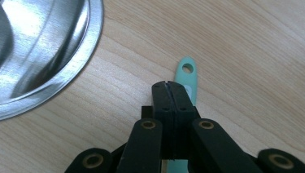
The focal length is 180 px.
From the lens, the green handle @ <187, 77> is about 12 centimeters away.
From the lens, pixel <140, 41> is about 13 centimeters away.
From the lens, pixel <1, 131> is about 10 centimeters away.
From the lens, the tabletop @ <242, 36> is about 14 centimeters away.
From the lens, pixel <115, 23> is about 13 centimeters away.
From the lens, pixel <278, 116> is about 12 centimeters away.
